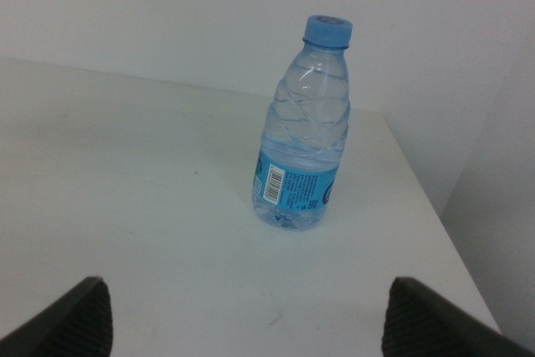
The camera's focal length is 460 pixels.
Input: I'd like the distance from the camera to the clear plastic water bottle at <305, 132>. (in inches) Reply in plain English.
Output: 13.5 in or so.
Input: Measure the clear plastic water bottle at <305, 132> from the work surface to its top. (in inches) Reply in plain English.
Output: It's 6.6 in tall.
